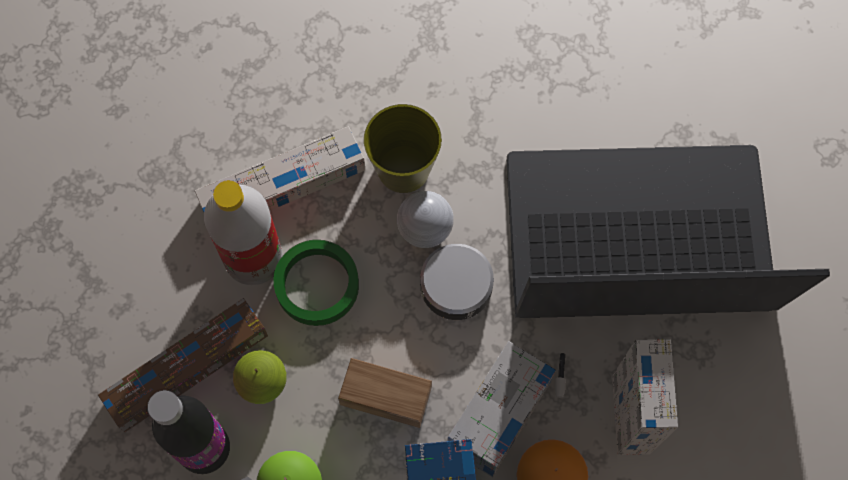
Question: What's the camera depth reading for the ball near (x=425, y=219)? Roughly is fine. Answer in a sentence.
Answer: The depth at the ball near (x=425, y=219) is 5 feet.

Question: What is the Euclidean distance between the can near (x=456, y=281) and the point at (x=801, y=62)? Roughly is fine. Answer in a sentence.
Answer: The actual distance between the can near (x=456, y=281) and the point at (x=801, y=62) is close to 2 feet.

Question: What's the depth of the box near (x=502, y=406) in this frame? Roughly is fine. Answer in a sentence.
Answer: The depth of the box near (x=502, y=406) is 4 feet.

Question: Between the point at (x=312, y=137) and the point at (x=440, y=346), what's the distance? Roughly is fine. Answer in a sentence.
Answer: The Euclidean distance from the point at (x=312, y=137) to the point at (x=440, y=346) measures 1 foot.

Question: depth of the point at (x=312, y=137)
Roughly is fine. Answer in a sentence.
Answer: Along the camera's viewing axis, the point at (x=312, y=137) is 5 feet out.

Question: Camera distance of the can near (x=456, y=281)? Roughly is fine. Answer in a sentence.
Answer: The can near (x=456, y=281) appears at a camera distance of 5 feet.

